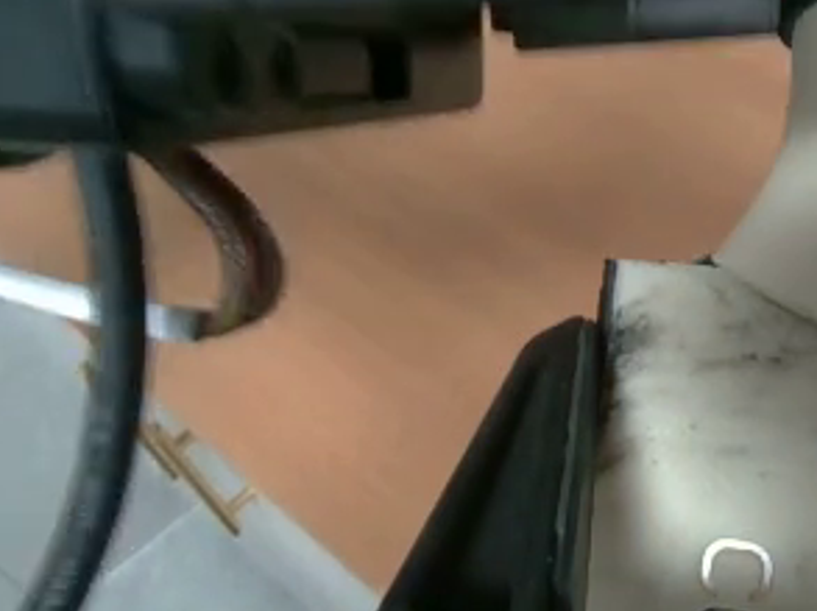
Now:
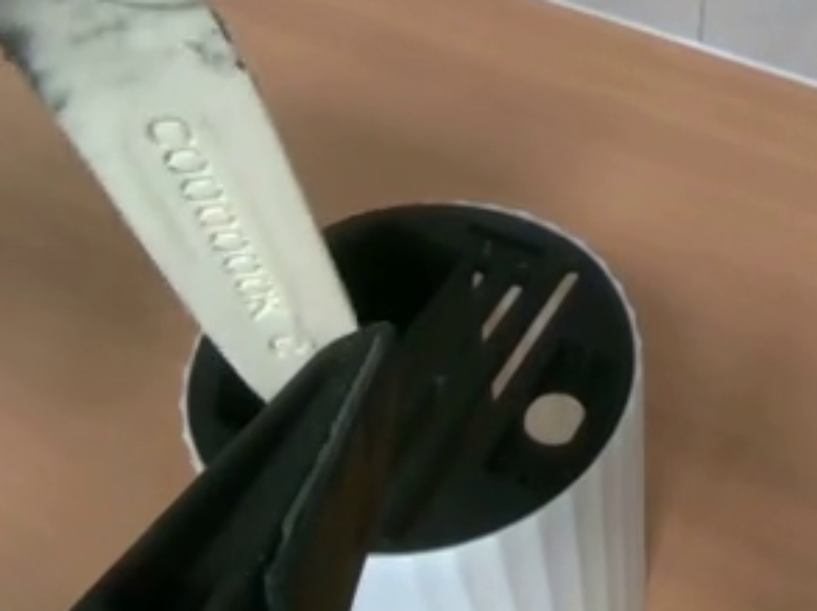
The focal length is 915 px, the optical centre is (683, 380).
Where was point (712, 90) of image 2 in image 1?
out of view
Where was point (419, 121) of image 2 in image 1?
[708, 130]
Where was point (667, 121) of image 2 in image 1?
out of view
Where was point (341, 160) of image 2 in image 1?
[633, 159]
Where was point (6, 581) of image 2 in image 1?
[326, 515]
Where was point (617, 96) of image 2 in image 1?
out of view
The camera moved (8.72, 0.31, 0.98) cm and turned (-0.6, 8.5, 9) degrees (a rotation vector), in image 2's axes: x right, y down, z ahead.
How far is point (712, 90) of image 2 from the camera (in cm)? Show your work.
In image 1: out of view, so can't triangulate
Depth: about 71.6 cm
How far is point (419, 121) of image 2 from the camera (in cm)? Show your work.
In image 1: (708, 130)
Lens distortion: small
Corrected for the turn = (708, 130) rotated by (0.6, -8.5, -9) degrees = (531, 127)
Parallax in x = 531 - 419 = 112 px
Pixels from centre = 531 - 683 = -152 px
Depth = (focal length * move right - pixels from centre * move ahead) / parallax = (915 * 8.72 - (-152) * 0.98) / 112 = (7978.8 - (-148.96)) / 112 = 8127.76 / 112 = 72.6 cm
